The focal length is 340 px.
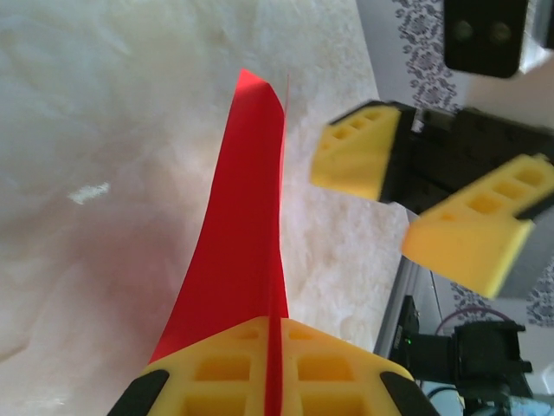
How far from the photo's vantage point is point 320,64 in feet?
1.212

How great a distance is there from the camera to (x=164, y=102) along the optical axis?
182 millimetres

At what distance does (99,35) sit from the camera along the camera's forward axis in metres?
0.155

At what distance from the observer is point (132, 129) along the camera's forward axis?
0.164 m

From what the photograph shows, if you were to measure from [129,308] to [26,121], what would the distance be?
0.086m

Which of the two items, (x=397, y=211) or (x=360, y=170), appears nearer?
(x=360, y=170)

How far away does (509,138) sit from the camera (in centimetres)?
14.3

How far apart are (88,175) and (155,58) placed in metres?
0.078

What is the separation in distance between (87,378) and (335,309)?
239 millimetres

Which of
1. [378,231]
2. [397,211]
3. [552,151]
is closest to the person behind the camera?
[552,151]

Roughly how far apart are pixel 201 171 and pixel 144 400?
157 millimetres

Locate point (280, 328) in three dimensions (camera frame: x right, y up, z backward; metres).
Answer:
(0.002, -0.028, -0.082)

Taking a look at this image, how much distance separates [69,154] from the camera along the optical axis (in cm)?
13.8

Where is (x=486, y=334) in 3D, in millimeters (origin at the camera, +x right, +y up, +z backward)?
(251, -144, -393)

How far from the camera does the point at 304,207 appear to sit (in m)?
0.301

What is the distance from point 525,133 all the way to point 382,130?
0.206 feet

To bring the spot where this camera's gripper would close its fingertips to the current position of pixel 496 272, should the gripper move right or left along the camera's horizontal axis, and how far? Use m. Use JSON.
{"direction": "right", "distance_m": 0.068}

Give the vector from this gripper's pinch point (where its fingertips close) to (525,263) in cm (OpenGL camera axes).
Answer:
(8.0, 1.7, -1.3)

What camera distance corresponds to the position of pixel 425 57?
1.919 feet

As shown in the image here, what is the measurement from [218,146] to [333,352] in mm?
167

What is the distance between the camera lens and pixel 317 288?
0.303 metres

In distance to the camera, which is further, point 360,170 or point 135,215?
point 360,170

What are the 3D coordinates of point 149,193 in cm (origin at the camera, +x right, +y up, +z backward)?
(-6.0, 0.9, -16.8)

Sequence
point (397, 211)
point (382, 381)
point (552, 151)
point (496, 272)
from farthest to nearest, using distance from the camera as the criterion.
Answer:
point (397, 211), point (552, 151), point (496, 272), point (382, 381)

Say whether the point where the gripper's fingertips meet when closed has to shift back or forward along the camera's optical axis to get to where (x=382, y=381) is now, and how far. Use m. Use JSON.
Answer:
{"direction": "back", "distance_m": 0.034}

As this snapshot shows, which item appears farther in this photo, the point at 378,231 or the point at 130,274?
the point at 378,231

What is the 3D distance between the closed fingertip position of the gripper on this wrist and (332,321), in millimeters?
246
